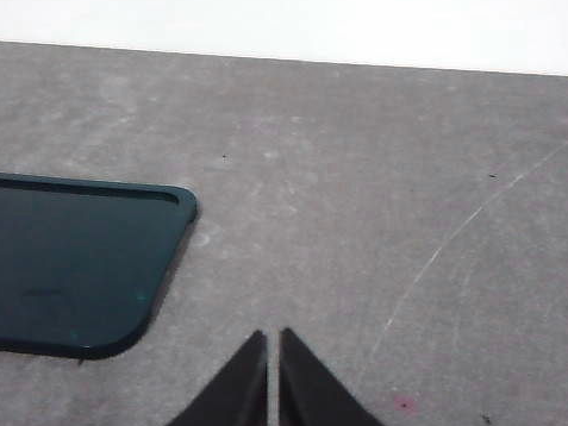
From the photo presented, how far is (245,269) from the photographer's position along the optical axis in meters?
0.334

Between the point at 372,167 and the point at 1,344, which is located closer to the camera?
the point at 1,344

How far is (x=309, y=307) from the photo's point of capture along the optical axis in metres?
0.307

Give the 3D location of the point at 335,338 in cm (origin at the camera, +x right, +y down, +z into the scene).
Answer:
(2.7, 6.7, 28.7)

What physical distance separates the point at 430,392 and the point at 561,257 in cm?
15.9

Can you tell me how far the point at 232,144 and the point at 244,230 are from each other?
13.7cm

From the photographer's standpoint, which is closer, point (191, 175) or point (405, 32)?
point (191, 175)

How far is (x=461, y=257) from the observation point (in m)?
0.354

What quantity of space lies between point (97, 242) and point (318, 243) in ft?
0.476

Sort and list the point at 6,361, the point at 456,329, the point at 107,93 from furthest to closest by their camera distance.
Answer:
the point at 107,93 → the point at 456,329 → the point at 6,361

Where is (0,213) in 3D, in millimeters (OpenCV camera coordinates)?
(-196, 0, 367)

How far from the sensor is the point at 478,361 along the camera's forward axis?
0.279 m

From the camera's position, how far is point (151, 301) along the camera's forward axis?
0.296 m

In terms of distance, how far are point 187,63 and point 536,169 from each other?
42.1 centimetres

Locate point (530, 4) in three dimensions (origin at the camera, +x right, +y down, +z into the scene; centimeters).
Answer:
(29.0, -24.6, 64.6)

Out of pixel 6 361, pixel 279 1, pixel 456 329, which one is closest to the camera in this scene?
pixel 6 361

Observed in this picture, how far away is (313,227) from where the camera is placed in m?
0.377

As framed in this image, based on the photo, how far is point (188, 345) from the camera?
0.278 m

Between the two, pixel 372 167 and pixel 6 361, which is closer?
pixel 6 361

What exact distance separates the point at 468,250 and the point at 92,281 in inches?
9.50

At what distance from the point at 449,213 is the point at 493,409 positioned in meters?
0.175

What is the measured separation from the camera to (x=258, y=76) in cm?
64.2

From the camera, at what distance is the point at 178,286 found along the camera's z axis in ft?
1.041
